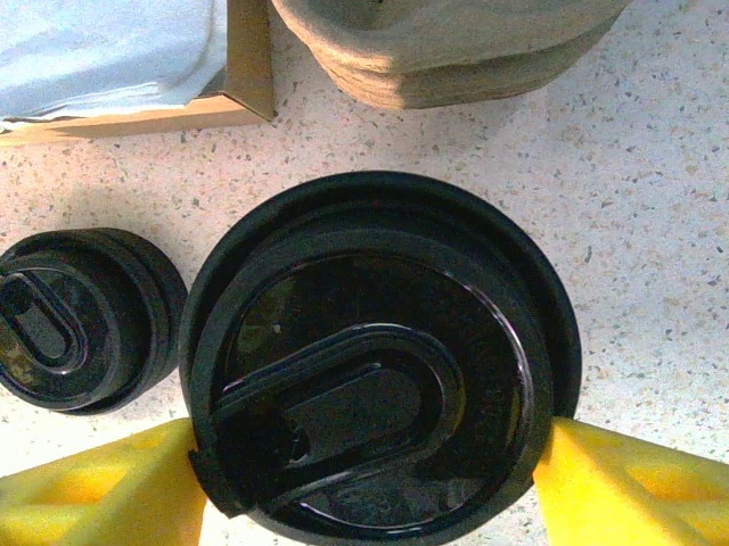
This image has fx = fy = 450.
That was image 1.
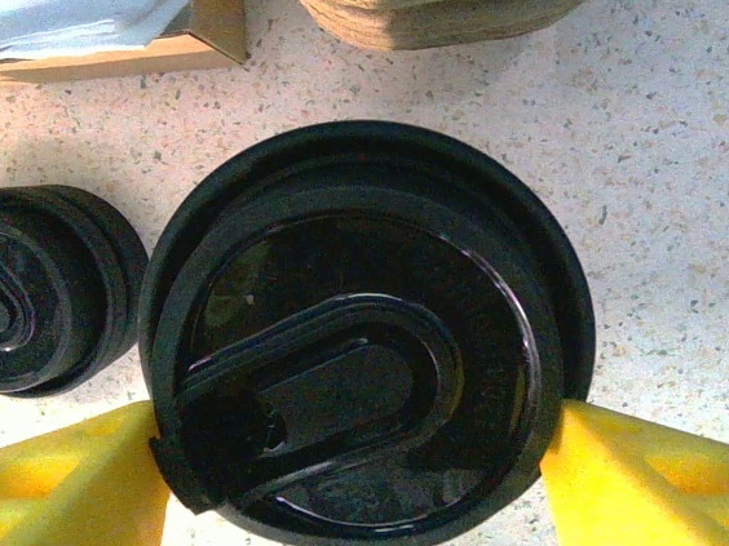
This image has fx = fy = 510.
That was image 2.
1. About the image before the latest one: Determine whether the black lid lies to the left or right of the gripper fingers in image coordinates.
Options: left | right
left
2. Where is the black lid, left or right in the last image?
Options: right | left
left
